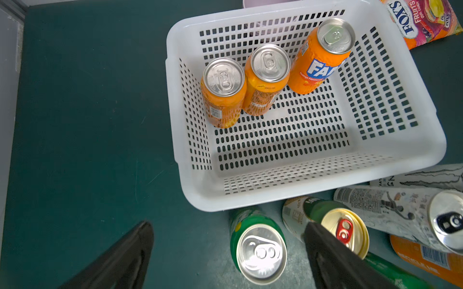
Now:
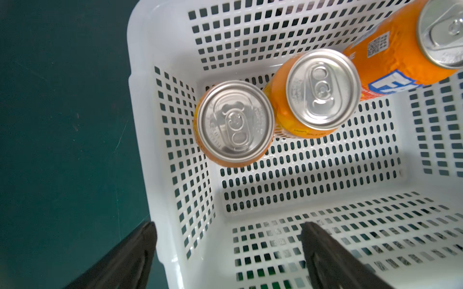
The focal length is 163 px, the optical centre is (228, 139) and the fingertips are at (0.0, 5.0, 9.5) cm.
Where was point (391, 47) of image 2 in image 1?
[309, 46]
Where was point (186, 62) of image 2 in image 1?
[195, 64]
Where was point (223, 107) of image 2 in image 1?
[217, 70]
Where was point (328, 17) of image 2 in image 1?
[282, 39]
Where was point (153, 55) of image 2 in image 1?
[178, 52]
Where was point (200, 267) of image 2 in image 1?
[202, 182]
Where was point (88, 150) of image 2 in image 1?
[120, 125]
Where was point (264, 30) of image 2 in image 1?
[244, 45]
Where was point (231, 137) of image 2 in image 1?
[222, 84]
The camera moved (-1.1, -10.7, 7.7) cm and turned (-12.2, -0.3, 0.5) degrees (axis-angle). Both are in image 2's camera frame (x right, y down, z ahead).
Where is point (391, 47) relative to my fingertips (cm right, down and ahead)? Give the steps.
Match in image 1: (309, 46)
Lens distortion: small
With the camera's turn undone = (309, 46) rotated by (12.2, 0.3, -0.5) degrees = (323, -9)
Parallax in x = 323 − 391 = -68 px
Pixels from centre = 323 − 228 = 95 px
Depth = (focal length × move right − pixels from centre × move ahead) ÷ parallax = (163 × (-1.1) − 95 × 7.7) ÷ (-68) = (-179.3 − 731.5) ÷ (-68) = -910.8 ÷ (-68) = 13.4 cm
Right of the camera ≈ 13.5 cm
Down from the camera ≈ -7.2 cm
From the fingertips = (right, down, depth) − fingertips = (13.5, -7.2, 13.4) − (0.0, 5.0, 9.5) = (13.5, -12.2, 3.9) cm
Between the fingers? no
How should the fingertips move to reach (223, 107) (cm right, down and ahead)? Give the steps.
Match in image 1: (217, 70)
Lens distortion: small, but non-square pixels can throw off triangulation
Estimated depth ≈ 11.5 cm
Right of the camera = (x − centre x) × depth ÷ focal length = (223 − 228) × 11.5 ÷ 163 = -0.4 cm
Down from the camera = (y − centre y) × depth ÷ focal length = (107 − 139) × 11.5 ÷ 163 = -2.3 cm
From the fingertips = (right, down, depth) − fingertips = (-0.4, -2.3, 11.5) − (0.0, 5.0, 9.5) = (-0.4, -7.3, 2.0) cm
Between the fingers? no
